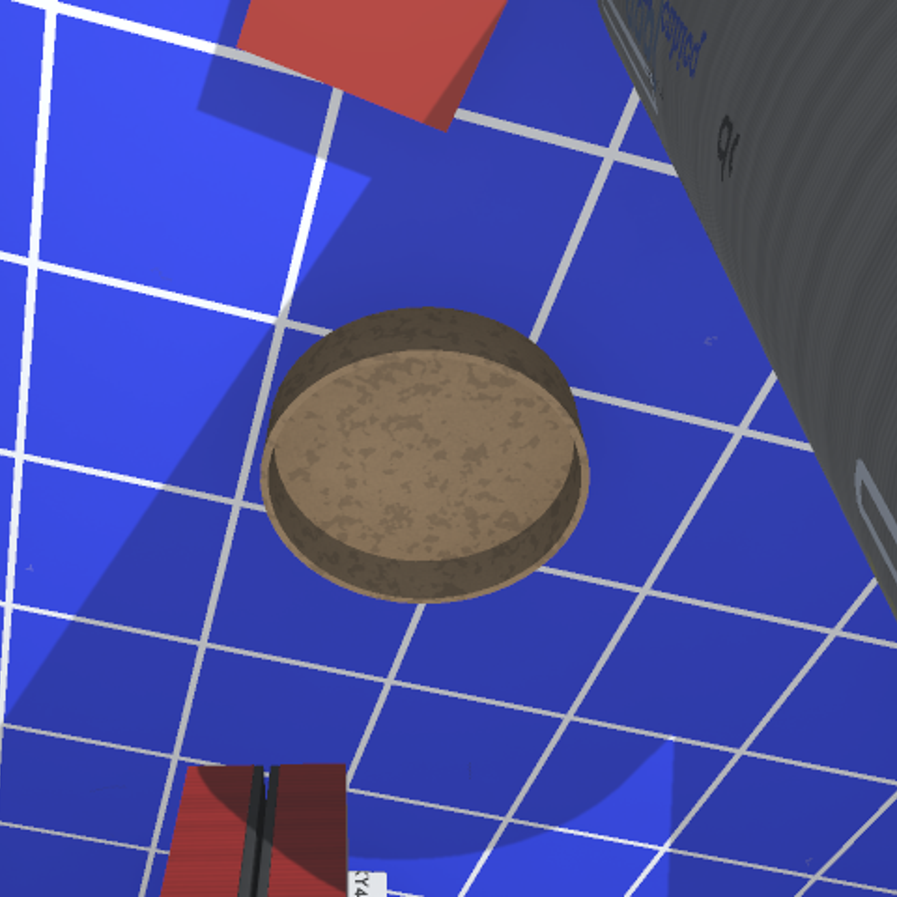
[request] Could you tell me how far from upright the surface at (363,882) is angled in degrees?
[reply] 1
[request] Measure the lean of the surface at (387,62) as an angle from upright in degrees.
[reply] 90
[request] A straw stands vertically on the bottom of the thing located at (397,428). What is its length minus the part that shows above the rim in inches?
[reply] 0.4
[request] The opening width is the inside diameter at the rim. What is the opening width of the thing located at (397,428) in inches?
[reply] 2.2
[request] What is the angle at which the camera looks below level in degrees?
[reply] 52
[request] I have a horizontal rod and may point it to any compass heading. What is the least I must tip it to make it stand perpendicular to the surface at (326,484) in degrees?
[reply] 90
